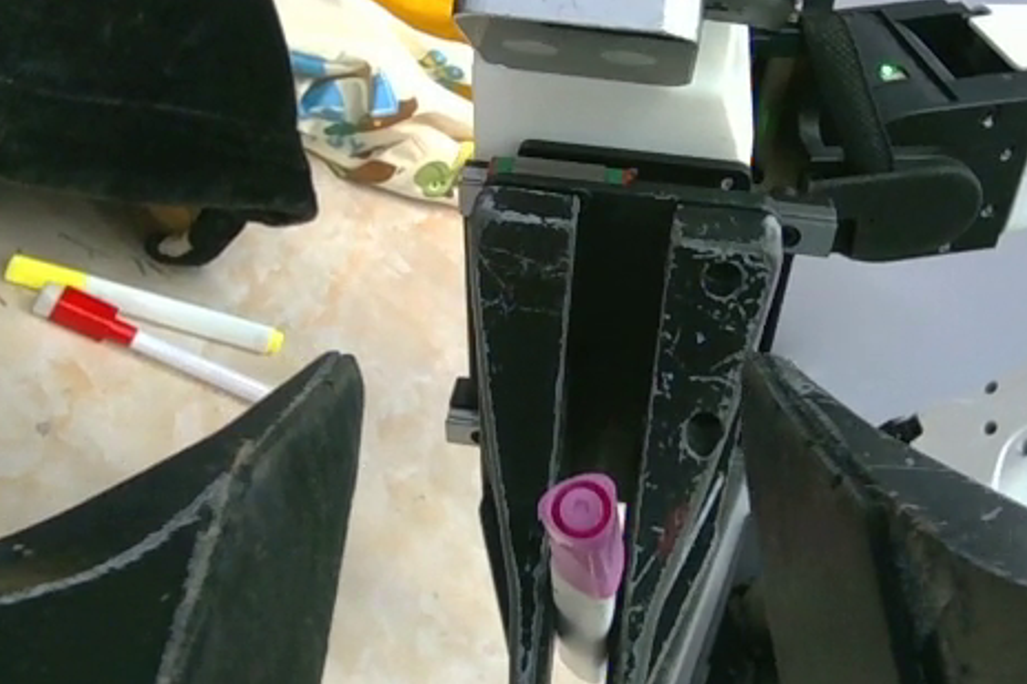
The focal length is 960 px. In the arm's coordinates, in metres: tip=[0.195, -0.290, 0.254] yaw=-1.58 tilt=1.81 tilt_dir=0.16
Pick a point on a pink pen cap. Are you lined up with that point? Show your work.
Pink pen cap: pixel (583, 499)
Where the gripper would land if lowered straight down: below the image
Error right in the image ≈ 0.013 m
Error up in the image ≈ -0.010 m (measured parallel to the ground, though from here the point appears above the landing spot)
Image right, in the arm's axes = (cos(yaw), sin(yaw)) = (cos(-1.58), sin(-1.58)) = (-0.009, -1.000)
Image up, in the arm's axes = (-sin(yaw), cos(yaw)) = (1.000, -0.009)
Move = error right × image right + error up × image up = 0.013 × (-0.009, -1.000) + (-0.010) × (1.000, -0.009) = (-0.010, -0.013) m
Goal = tip + move = (0.195, -0.290) + (-0.010, -0.013) = (0.185, -0.303) m
Length of the move = √((-0.010)² + (-0.013)²) = 0.016 m
Lined up (within 0.02 m)? 0.016 < 0.02, so yes
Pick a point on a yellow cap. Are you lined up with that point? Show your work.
Yellow cap: pixel (27, 275)
Where the gripper would land if lowered straight down: below the image
Error right in the image ≈ -0.111 m
Error up in the image ≈ 0.209 m
Image right, in the arm's axes = (cos(yaw), sin(yaw)) = (cos(-1.58), sin(-1.58)) = (-0.009, -1.000)
Image up, in the arm's axes = (-sin(yaw), cos(yaw)) = (1.000, -0.009)
Move = error right × image right + error up × image up = -0.111 × (-0.009, -1.000) + 0.209 × (1.000, -0.009) = (0.210, 0.109) m
Goal = tip + move = (0.195, -0.290) + (0.210, 0.109) = (0.405, -0.181) m
Length of the move = √(0.210² + 0.109²) = 0.237 m
Lined up (within 0.02 m)? 0.237 ≥ 0.02, so no
